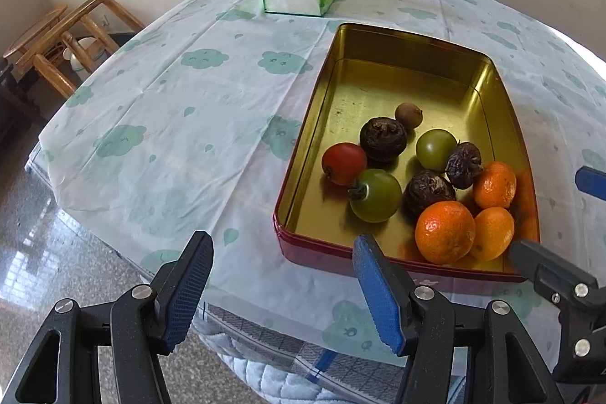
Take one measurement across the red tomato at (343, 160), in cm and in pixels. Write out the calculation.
Real size ~ 3.2 cm
Opposite edges: (329, 177), (358, 145)
Size in pixels = sqrt((358 - 329)**2 + (177 - 145)**2) = 43 px
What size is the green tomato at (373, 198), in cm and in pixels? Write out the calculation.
Real size ~ 3.5 cm
Opposite edges: (359, 218), (391, 175)
Size in pixels = sqrt((391 - 359)**2 + (218 - 175)**2) = 54 px
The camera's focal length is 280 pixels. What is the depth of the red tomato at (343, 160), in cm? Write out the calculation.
Distance = focal length * real size / size in pixels = 280 * 3.2 / 43 = 20.8 cm
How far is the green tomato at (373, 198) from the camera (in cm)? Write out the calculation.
Distance = focal length * real size / size in pixels = 280 * 3.5 / 54 = 18.1 cm
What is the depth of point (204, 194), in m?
0.217
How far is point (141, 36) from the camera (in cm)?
39.9
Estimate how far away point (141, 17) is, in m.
1.360
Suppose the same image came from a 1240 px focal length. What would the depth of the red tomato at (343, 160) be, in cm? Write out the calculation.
Distance = focal length * real size / size in pixels = 1240 * 3.2 / 43 = 92.3 cm
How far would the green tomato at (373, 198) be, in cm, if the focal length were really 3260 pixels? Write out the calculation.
Distance = focal length * real size / size in pixels = 3260 * 3.5 / 54 = 211.3 cm
